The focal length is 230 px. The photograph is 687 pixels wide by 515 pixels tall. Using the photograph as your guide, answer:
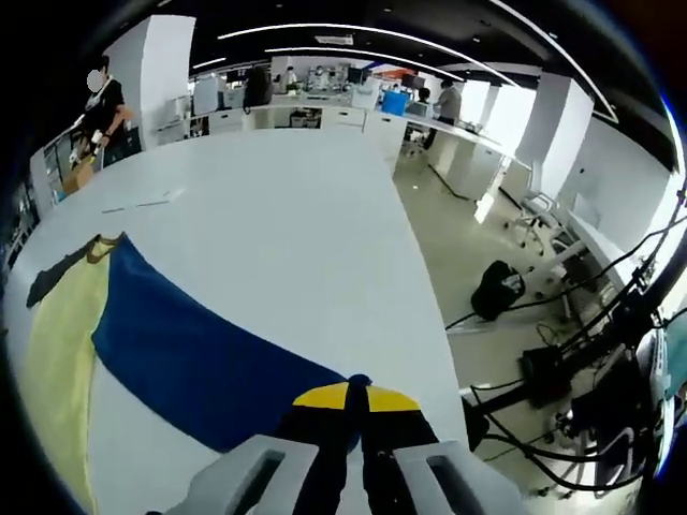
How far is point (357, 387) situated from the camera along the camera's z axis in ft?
0.35

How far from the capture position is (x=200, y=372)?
0.14 m

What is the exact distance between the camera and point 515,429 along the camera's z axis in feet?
2.56

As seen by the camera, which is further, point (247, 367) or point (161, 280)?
point (161, 280)

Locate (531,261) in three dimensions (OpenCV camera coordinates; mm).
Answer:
(1830, -181, 1791)

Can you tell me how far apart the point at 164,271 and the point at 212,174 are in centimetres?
32.3

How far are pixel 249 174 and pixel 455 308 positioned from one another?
49.14 inches

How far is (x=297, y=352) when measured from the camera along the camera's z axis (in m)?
0.19

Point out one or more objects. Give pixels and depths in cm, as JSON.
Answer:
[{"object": "blue sleeve", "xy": [205, 365], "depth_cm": 14.9}, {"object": "black bag", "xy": [496, 294], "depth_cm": 109.6}]

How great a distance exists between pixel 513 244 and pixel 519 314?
100.8 centimetres

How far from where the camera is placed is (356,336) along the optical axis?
21.1cm

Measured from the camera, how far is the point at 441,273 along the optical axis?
1.44 metres

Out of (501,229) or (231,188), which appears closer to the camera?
(231,188)

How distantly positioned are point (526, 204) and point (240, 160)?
3020 millimetres

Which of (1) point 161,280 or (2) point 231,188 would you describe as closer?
(1) point 161,280

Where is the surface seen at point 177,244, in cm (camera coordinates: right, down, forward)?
(-25.6, -5.1, 25.8)

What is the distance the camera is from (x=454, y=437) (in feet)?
0.49

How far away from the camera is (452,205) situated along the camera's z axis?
220.1 cm
